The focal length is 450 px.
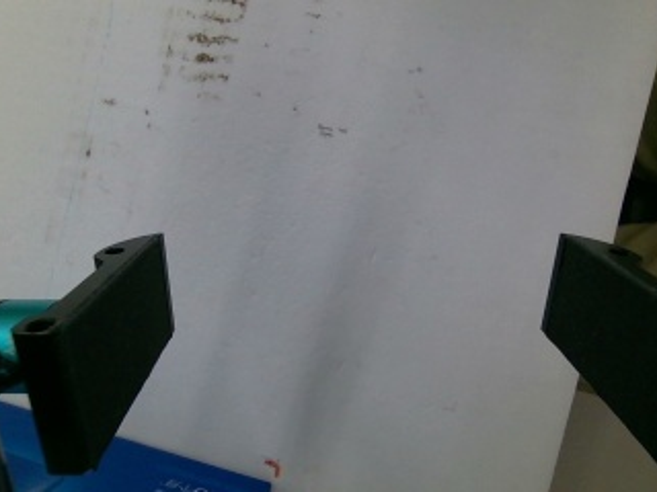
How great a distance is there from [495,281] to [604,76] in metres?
0.123

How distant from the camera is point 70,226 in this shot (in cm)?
25.3

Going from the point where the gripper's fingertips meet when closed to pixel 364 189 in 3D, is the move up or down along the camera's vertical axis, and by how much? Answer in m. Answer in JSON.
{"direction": "up", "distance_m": 0.038}

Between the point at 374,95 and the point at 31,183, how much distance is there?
0.669 feet

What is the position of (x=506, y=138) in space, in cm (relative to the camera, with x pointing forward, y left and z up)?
(24.1, -9.5, 5.8)

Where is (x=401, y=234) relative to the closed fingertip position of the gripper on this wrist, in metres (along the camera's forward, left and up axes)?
(0.129, -0.032, 0.014)

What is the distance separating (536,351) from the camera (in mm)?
238

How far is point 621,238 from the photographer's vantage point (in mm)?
396

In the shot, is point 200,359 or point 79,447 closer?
point 79,447

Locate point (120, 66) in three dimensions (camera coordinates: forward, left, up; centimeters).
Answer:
(25.2, 12.0, 10.3)

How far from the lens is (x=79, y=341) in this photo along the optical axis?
0.222 feet

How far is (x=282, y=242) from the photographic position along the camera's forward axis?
0.246 m

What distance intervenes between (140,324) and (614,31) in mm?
273

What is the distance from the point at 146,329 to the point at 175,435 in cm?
18.7

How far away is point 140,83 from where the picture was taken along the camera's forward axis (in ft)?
0.826

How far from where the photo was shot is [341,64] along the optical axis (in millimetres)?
246

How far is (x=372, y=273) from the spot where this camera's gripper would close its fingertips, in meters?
0.131

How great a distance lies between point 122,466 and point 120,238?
121mm

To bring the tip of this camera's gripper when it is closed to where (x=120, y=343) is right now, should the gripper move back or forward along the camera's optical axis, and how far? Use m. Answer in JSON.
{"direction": "back", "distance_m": 0.033}

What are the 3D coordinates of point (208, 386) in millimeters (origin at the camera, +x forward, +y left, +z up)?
(247, 67, -79)

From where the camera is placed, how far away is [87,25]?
0.833 feet

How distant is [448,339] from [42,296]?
0.760 ft

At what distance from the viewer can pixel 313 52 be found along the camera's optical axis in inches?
9.70
